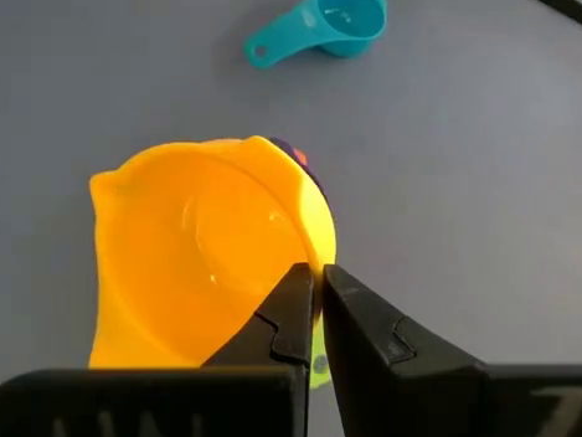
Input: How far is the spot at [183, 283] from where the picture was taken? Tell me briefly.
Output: Maybe 5.6 inches.
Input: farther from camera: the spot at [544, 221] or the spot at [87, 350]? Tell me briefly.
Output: the spot at [544, 221]
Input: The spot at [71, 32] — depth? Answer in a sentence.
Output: The spot at [71, 32] sits about 11.5 inches away.
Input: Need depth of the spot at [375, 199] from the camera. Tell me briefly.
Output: Approximately 12.7 inches.
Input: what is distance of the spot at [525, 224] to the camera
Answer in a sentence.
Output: I'd estimate 14.3 inches.
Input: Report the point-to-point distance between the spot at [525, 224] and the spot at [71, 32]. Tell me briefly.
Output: 15.8 inches or so.
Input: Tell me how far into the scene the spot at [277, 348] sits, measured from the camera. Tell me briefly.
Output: 2.5 inches.
